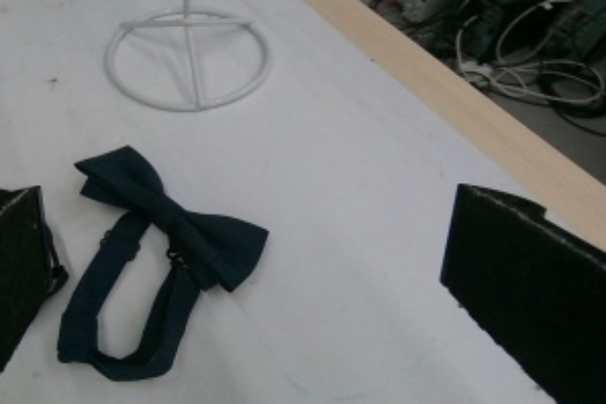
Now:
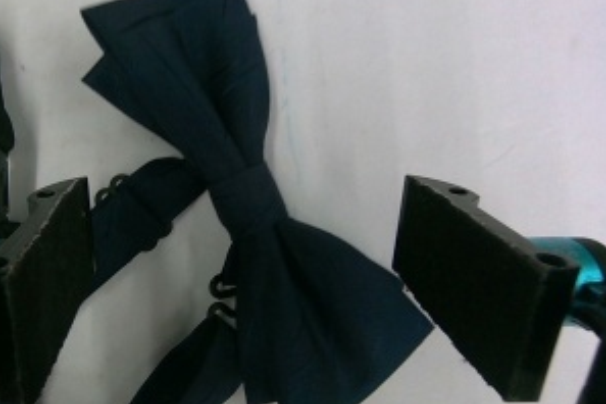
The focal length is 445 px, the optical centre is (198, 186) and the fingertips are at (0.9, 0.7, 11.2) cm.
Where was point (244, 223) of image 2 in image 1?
[169, 222]
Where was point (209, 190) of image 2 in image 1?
[151, 220]
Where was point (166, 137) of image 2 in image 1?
[122, 205]
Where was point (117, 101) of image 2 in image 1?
[97, 196]
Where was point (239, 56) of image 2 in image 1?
[140, 166]
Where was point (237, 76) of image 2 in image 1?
[142, 172]
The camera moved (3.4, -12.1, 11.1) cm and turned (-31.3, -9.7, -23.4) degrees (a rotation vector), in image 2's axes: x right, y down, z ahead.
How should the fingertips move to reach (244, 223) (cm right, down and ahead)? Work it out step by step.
In image 1: (169, 222)
Lens distortion: small
With the camera's turn undone = (169, 222) rotated by (31.3, 9.7, 23.4) degrees = (286, -31)
Shift in y = -31 - 223 = -254 px
Pixels from centre = -31 - 186 = -217 px
Depth = (focal length * move down - pixels from centre * move ahead) / shift = (445 * (-12.1) - (-217) * 11.1) / (-254) = (-5384.5 - (-2408.7)) / (-254) = -2975.8 / (-254) = 11.7 cm
Right of the camera = (x - centre x) * depth / focal length = (244 - 198) * 11.7 / 445 = 1.2 cm
Down from the camera = (y - centre y) * depth / focal length = (223 - 186) * 11.7 / 445 = 1.0 cm
From the fingertips = (right, down, depth) - fingertips = (1.2, 1.0, 11.7) - (0.9, 0.7, 11.2) = (0.3, 0.3, 0.5) cm
Between the fingers? yes
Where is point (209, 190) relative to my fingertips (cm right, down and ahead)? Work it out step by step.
In image 1: (151, 220)
Lens distortion: small
With the camera's turn undone = (151, 220) rotated by (31.3, 9.7, 23.4) degrees = (269, -41)
Shift in y = -41 - 190 = -231 px
Pixels from centre = -41 - 186 = -227 px
Depth = (focal length * move down - pixels from centre * move ahead) / shift = (445 * (-12.1) - (-227) * 11.1) / (-231) = (-5384.5 - (-2519.7)) / (-231) = -2864.8 / (-231) = 12.4 cm
Right of the camera = (x - centre x) * depth / focal length = (209 - 198) * 12.4 / 445 = 0.3 cm
Down from the camera = (y - centre y) * depth / focal length = (190 - 186) * 12.4 / 445 = 0.1 cm
From the fingertips = (right, down, depth) - fingertips = (0.3, 0.1, 12.4) - (0.9, 0.7, 11.2) = (-0.6, -0.6, 1.2) cm
Between the fingers? maybe
